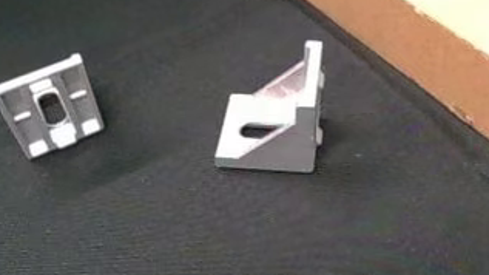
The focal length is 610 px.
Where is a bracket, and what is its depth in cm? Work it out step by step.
Position in the image: (48, 105)
Edge pixels: (7, 123), (92, 93)
Apparent span = √((92 − 7)² + (123 − 93)²) = 90 px
Physical span ≈ 3.3 cm
Distance = focal length × physical span ÷ apparent span = 610 × 3.3 ÷ 90 = 22.4 cm
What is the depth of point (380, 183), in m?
0.241
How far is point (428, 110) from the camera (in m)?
0.265
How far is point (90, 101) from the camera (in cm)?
24.5
